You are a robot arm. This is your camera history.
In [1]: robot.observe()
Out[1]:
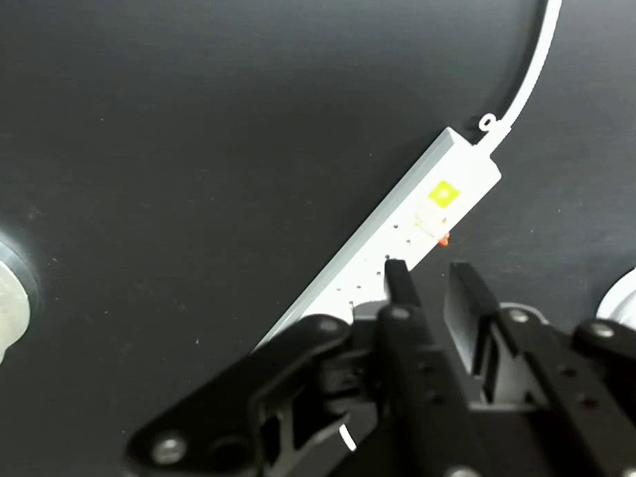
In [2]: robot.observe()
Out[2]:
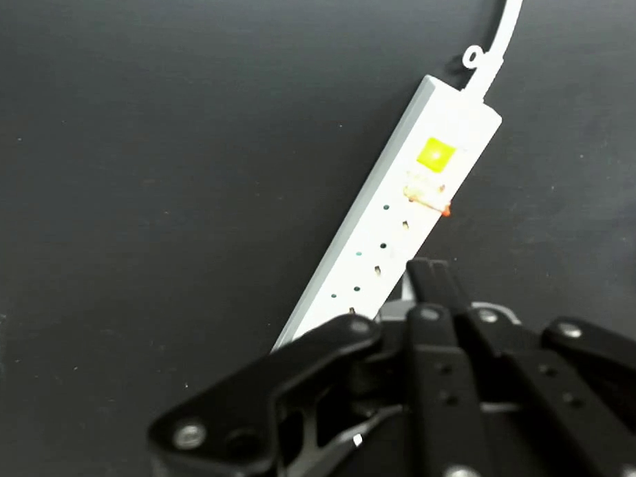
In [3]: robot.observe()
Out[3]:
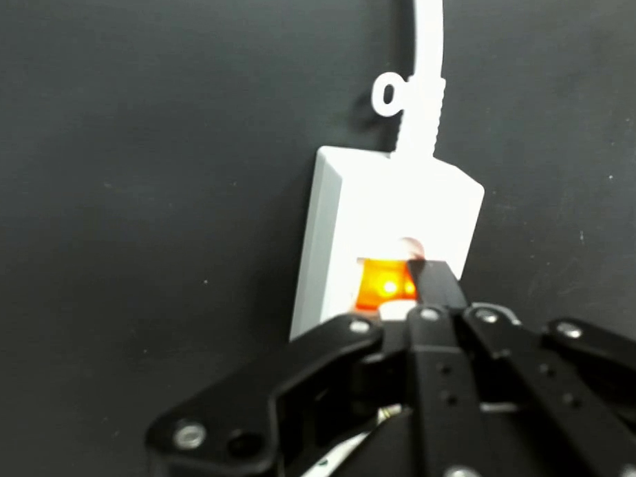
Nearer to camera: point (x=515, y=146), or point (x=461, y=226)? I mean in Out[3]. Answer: Point (x=461, y=226).
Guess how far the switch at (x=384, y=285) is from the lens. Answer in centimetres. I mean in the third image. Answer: Roughly 17.0 centimetres.
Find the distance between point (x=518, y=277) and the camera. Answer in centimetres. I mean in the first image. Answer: Roughly 48.9 centimetres.
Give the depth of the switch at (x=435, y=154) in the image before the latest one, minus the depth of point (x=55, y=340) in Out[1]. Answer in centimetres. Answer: -21.8 centimetres.
